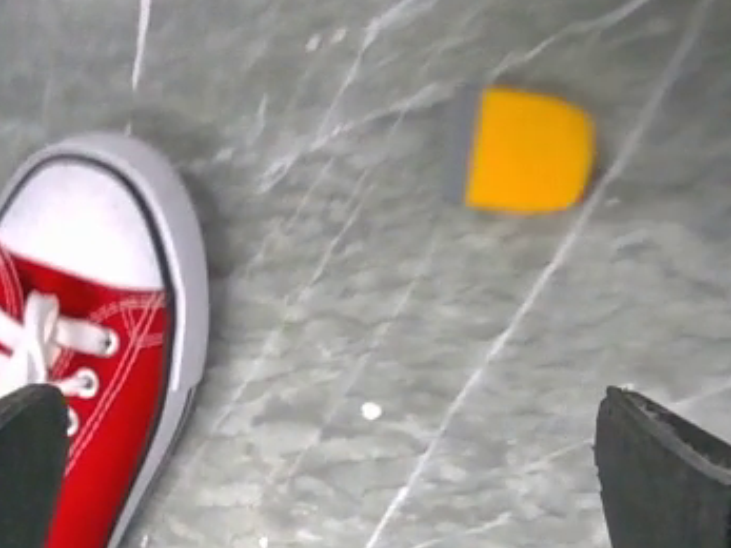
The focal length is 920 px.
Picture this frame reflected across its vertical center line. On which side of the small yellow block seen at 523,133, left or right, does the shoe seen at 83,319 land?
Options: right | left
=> right
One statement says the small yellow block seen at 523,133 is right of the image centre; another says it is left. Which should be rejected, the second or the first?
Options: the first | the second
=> the second
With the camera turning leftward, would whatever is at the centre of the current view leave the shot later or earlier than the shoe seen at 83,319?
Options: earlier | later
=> earlier
